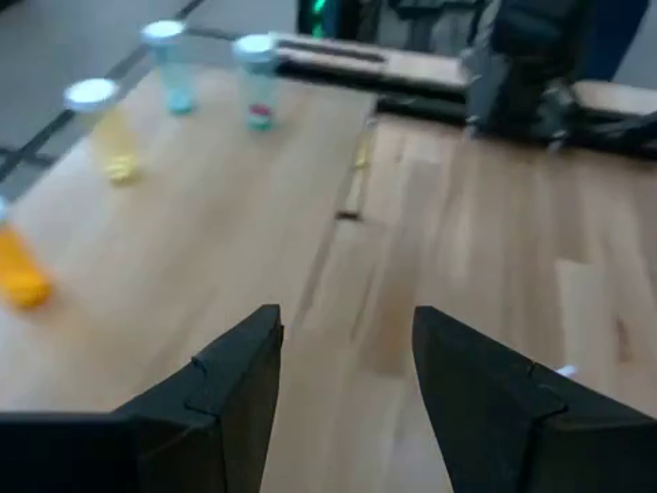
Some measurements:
Now determine: the spot at column 66, row 58 or the spot at column 225, row 259, which is farther from the camera? -> the spot at column 66, row 58
What's the camera's distance to the spot at column 504, row 106 (centimetres)? Roughly is fine. -> approximately 57 cm
I want to know how far the spot at column 594, row 138 is from the camera. (Unit: centimetres) Roughly is fine. -> approximately 56 cm
Estimate the distance between the camera and the spot at column 416, row 212. (Unit: centimetres) Roughly is fine. -> approximately 48 cm
Report the depth value at the spot at column 643, row 259. (Unit: centimetres) Roughly is fine. -> approximately 45 cm
What's the depth to the spot at column 96, row 364 (centimetres)? Roughly is fine. -> approximately 20 cm
how far is the spot at column 66, row 58 from the spot at column 504, row 106 in real life
(Unit: centimetres) Roughly is fine. -> approximately 254 cm
